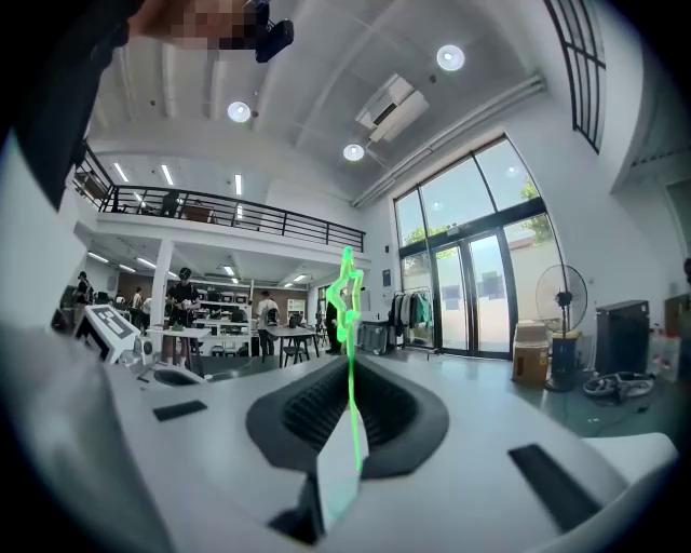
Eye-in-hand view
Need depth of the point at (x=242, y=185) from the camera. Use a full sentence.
The distance from the camera to the point at (x=242, y=185) is 522 cm.

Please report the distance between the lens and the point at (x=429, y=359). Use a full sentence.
The point at (x=429, y=359) sits 305 cm from the camera.

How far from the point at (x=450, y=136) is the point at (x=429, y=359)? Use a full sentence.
The real-world distance between the point at (x=429, y=359) and the point at (x=450, y=136) is approximately 517 cm.

